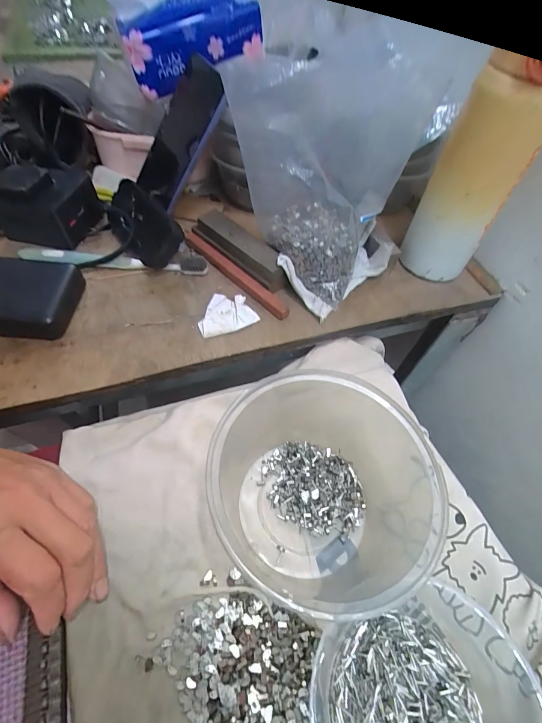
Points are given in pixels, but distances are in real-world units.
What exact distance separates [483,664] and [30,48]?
3.663 feet

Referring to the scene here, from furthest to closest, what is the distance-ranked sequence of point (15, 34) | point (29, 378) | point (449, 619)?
point (15, 34) > point (29, 378) > point (449, 619)

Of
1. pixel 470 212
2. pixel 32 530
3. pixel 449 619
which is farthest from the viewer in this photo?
pixel 470 212

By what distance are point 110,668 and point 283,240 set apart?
336 mm

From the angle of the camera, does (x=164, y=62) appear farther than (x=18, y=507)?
Yes

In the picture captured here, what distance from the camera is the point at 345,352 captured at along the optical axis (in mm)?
347

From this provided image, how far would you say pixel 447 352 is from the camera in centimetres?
44.2

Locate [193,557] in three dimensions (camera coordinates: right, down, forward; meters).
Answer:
(-0.053, 0.133, 0.238)

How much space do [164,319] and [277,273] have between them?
114 millimetres

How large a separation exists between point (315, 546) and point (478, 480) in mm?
341

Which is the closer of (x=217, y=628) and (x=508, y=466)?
(x=217, y=628)

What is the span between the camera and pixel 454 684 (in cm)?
20.7

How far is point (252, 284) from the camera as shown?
13.47 inches

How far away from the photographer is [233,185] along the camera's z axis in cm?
40.6

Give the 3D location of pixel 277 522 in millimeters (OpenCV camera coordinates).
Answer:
(5, 121, 262)

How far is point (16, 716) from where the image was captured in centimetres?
19.2

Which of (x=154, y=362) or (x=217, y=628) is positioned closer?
(x=217, y=628)

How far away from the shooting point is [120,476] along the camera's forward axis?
0.865 ft

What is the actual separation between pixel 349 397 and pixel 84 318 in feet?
0.815

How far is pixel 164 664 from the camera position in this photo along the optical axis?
0.205 meters

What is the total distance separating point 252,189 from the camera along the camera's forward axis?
1.284ft

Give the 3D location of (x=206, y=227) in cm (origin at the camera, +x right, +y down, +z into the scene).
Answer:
(-6.8, -14.0, 36.5)

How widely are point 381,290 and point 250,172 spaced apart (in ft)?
0.614
